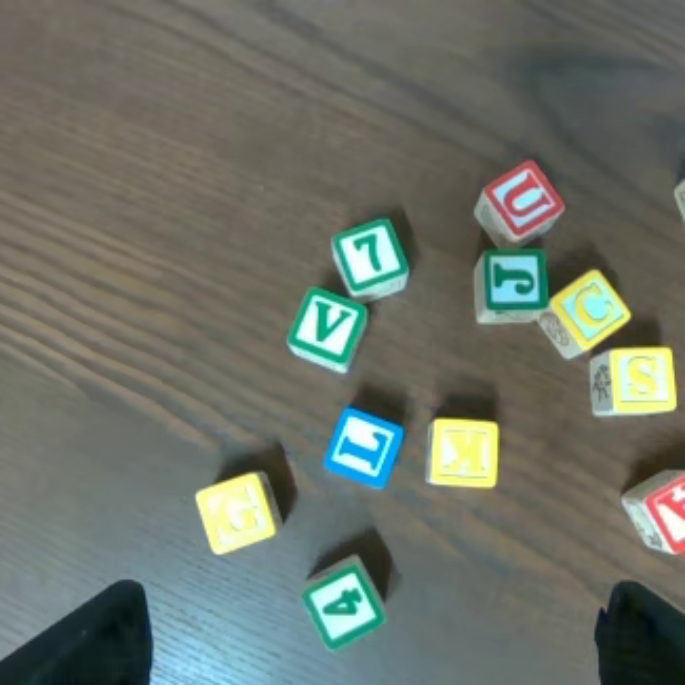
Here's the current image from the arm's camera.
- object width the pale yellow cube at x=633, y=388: 3.7 centimeters
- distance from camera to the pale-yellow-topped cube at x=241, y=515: 31.1 centimeters
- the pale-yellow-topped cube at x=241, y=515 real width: 3.3 centimeters
